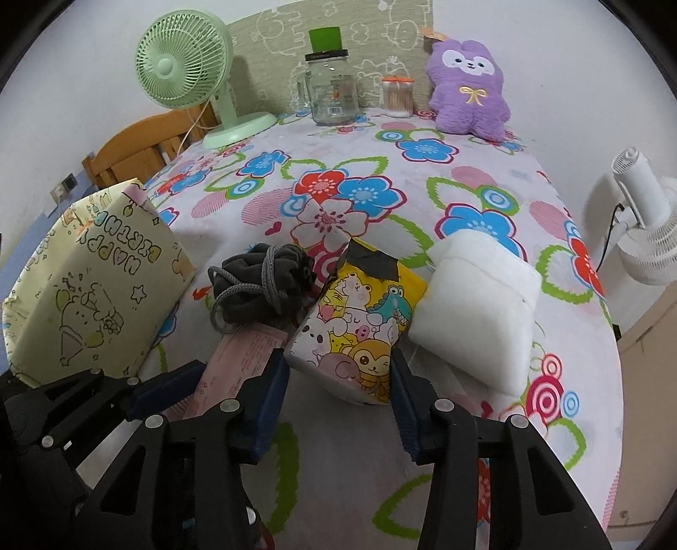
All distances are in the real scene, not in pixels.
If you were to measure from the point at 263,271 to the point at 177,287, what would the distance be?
0.312 feet

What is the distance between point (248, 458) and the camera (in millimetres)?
61

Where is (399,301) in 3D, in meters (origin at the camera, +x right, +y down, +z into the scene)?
(0.030, 0.005, 0.121)

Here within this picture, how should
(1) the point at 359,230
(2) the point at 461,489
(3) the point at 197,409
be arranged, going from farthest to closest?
(1) the point at 359,230, (3) the point at 197,409, (2) the point at 461,489

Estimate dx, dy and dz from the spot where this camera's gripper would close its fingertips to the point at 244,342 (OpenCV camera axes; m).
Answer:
(-0.053, -0.006, 0.010)

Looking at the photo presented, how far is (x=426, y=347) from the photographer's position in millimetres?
121

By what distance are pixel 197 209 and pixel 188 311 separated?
15.7cm

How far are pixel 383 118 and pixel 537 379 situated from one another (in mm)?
455

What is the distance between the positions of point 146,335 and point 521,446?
215 millimetres

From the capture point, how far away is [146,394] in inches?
3.70

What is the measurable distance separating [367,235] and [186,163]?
42.4 centimetres

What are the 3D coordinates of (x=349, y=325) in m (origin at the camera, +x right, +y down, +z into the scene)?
(0.005, 0.015, 0.109)

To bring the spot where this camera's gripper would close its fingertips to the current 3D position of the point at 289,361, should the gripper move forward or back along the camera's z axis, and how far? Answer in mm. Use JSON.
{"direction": "back", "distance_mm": 25}

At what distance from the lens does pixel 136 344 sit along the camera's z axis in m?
0.140

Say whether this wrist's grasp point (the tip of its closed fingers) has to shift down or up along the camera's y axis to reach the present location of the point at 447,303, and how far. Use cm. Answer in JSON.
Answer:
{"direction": "up", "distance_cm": 3.0}

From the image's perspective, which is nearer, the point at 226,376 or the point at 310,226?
the point at 226,376

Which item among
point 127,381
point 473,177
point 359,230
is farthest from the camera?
point 473,177

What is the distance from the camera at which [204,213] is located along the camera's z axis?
257 mm

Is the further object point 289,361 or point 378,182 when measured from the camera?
point 378,182

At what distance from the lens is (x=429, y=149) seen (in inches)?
11.24

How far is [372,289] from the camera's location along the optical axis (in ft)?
0.395

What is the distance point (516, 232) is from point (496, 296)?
10.9 cm

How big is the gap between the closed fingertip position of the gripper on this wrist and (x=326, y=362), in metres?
0.031

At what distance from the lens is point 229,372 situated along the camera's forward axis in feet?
0.426

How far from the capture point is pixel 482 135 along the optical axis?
0.302 m

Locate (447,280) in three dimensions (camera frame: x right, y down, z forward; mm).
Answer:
(57, -5, 126)

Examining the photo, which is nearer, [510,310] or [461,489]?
[461,489]
